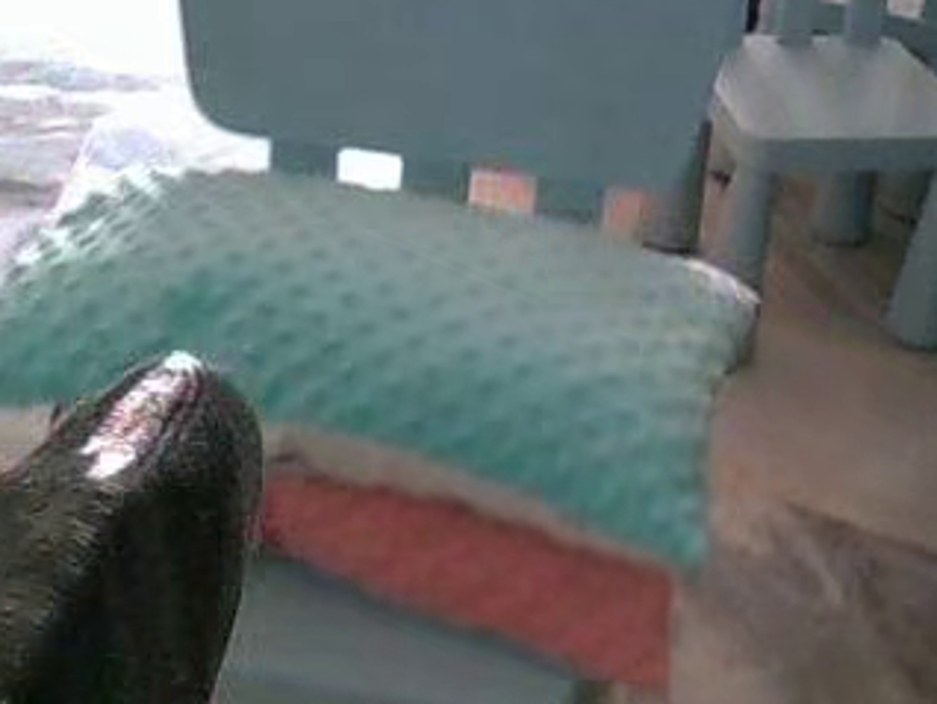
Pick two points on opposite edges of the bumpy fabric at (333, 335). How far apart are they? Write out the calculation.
Actual size ~ 41.2 cm
Endpoints: (14, 270), (709, 412)
Size in pixels = sqrt((709 - 14)**2 + (412 - 270)**2) = 709 px
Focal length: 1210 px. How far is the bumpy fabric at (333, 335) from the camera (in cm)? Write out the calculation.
Distance from the camera = focal length * actual size / size in pixels = 1210 * 41.2 / 709 = 70.3 cm
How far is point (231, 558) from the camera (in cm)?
9.7
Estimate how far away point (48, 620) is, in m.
0.07
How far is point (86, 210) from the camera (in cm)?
76.4
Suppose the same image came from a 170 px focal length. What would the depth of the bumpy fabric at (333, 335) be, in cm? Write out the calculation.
Distance from the camera = focal length * actual size / size in pixels = 170 * 41.2 / 709 = 9.9 cm
